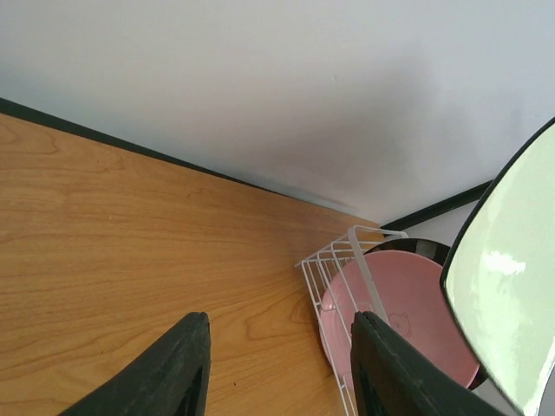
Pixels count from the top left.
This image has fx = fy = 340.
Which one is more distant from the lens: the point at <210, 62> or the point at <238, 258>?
The point at <238, 258>
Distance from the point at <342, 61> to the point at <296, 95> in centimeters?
6.0 cm
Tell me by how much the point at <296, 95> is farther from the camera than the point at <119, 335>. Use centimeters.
11.1 cm
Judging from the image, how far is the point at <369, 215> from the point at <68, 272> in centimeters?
75.7 cm
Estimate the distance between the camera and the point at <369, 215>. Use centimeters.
89.0 cm
